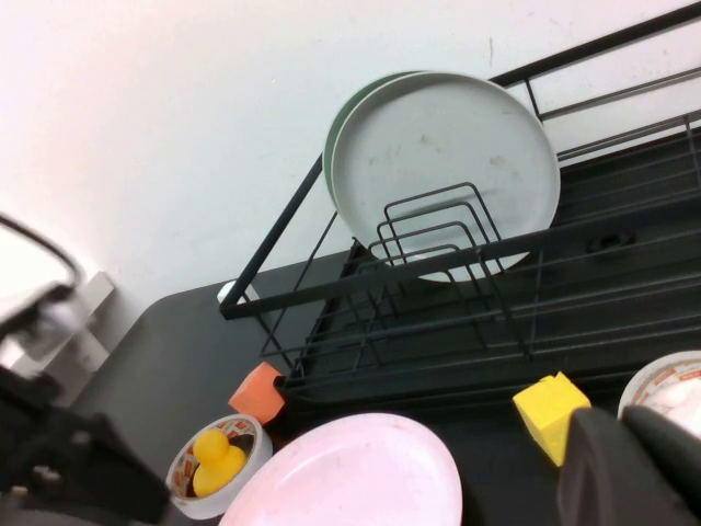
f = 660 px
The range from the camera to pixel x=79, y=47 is 0.76 metres.
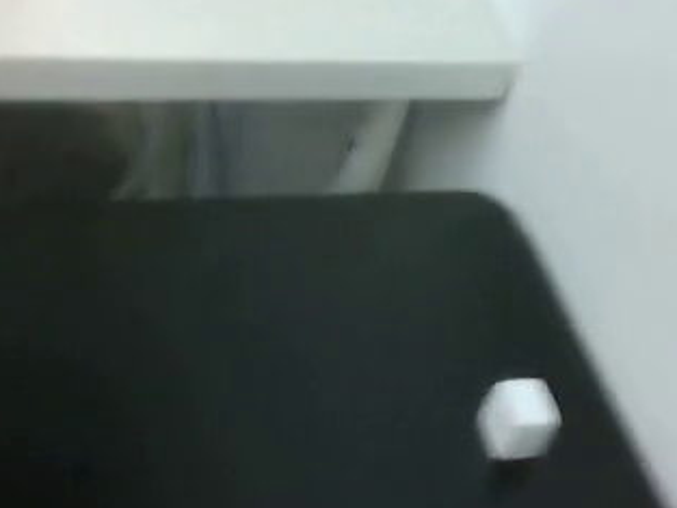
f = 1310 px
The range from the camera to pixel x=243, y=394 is 0.74 metres.
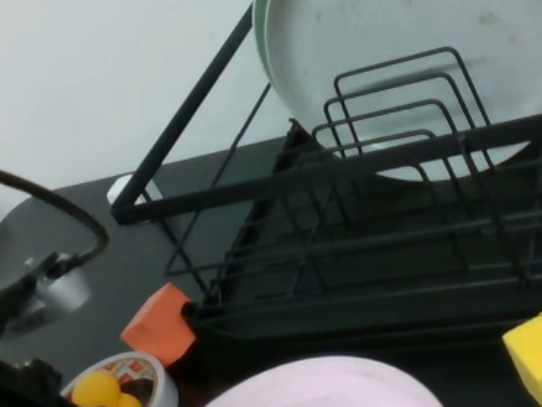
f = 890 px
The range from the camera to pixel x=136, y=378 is 0.57 metres.
